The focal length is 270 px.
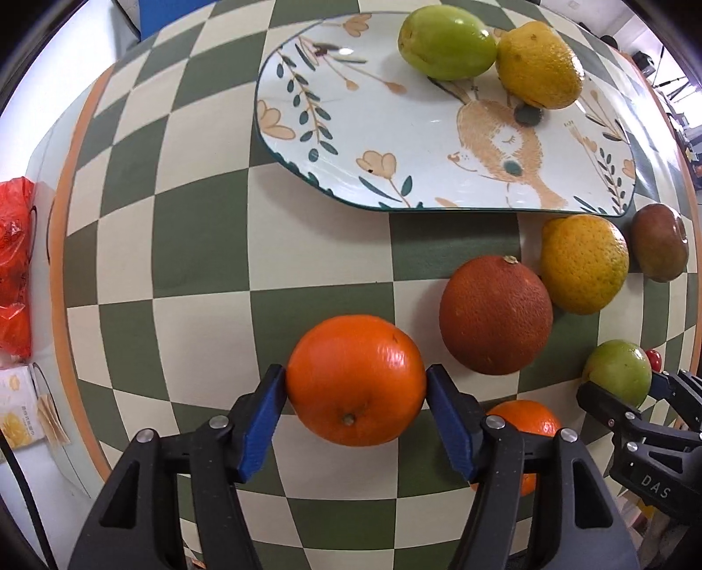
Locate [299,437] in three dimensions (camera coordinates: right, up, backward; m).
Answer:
(-0.034, -0.087, -0.150)

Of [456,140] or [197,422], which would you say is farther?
[197,422]

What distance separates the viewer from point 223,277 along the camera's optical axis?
0.147 m

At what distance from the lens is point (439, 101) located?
130 mm

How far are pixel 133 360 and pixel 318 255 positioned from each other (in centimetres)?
16.9

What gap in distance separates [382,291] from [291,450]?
0.380ft

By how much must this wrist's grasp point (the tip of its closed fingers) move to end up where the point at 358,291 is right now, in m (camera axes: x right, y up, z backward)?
(0.003, 0.038, -0.014)

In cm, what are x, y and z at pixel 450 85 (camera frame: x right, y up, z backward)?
(6.5, 14.2, -12.9)

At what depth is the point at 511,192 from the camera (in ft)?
0.421

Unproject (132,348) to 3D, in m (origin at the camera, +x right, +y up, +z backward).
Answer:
(-0.170, -0.039, -0.153)

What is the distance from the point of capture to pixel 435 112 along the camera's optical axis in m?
0.130

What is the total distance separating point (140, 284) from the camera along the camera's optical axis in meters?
0.151

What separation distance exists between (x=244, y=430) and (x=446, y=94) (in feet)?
0.670

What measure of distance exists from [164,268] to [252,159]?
92mm

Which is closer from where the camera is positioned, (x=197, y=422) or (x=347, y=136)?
(x=347, y=136)

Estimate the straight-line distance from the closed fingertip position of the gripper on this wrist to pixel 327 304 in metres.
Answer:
0.037

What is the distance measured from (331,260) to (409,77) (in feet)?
0.441

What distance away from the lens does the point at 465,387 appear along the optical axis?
144mm

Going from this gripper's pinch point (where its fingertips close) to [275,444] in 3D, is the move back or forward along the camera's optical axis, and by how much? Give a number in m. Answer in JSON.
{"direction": "forward", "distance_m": 0.020}

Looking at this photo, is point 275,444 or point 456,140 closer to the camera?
point 456,140

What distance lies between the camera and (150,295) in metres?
0.150

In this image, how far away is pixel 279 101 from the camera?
12.5 centimetres

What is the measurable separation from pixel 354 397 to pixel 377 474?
10.0 centimetres

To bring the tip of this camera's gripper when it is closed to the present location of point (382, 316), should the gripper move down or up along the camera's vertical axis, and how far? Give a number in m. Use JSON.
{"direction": "up", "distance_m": 0.025}

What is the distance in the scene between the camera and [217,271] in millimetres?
147
